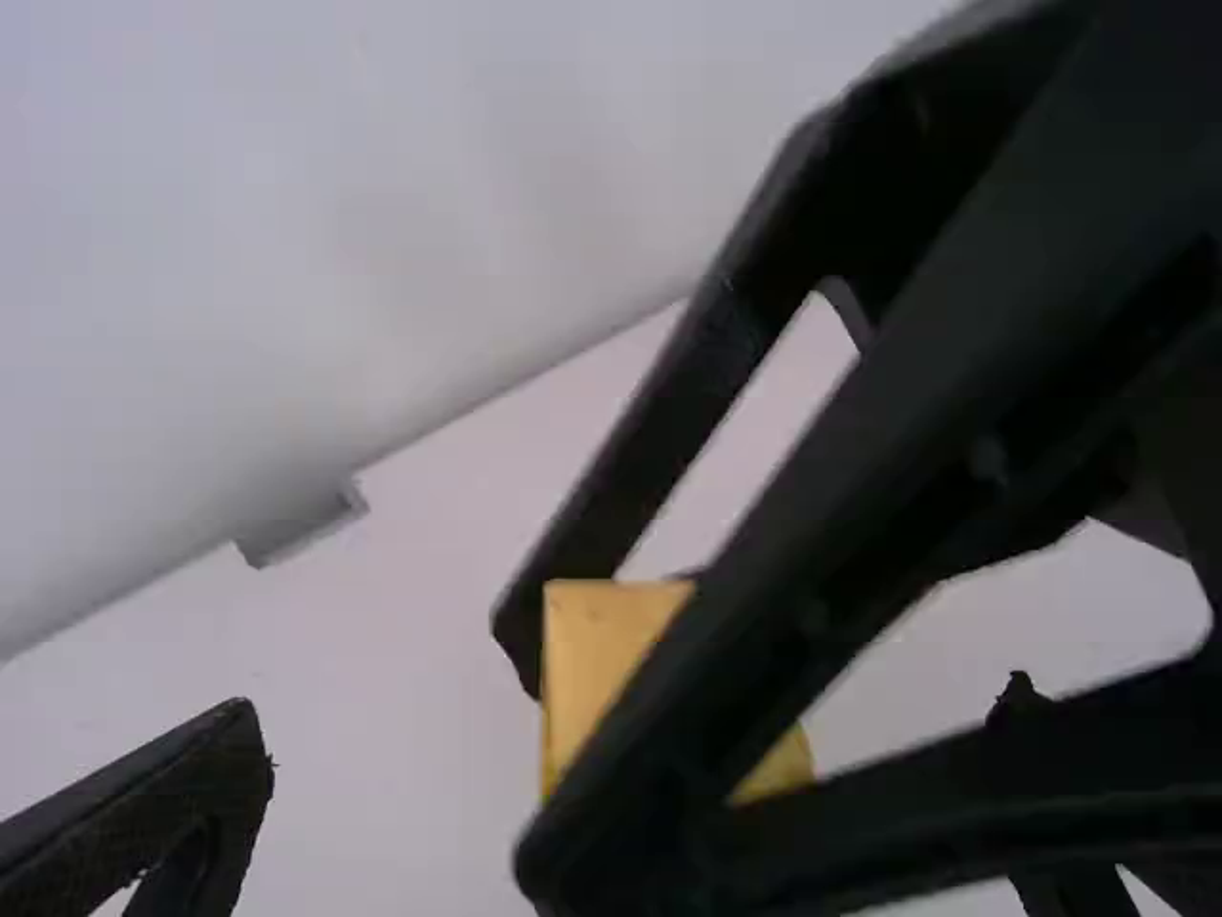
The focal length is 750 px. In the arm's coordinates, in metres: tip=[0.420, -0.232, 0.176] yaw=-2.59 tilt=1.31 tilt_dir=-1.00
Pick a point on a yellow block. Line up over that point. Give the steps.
Yellow block: pixel (589, 660)
Spot straight below the gripper: (631, 736)
Gap right in the image ≈ -0.003 m
Gap up in the image ≈ -0.003 m
Image right, in the arm's axes = (cos(yaw), sin(yaw)) = (cos(-2.59), sin(-2.59)) = (-0.852, -0.524)
Image up, in the arm's axes = (-sin(yaw), cos(yaw)) = (0.524, -0.852)
Move = gap right × image right + gap up × image up = -0.003 × (-0.852, -0.524) + (-0.003) × (0.524, -0.852) = (0.001, 0.004) m
Target = tip + move = (0.420, -0.232) + (0.001, 0.004) = (0.421, -0.228) m
Distance to move = √(0.001² + 0.004²) = 0.004 m
Lined up already (within 0.02 m)? 0.004 < 0.02, so yes
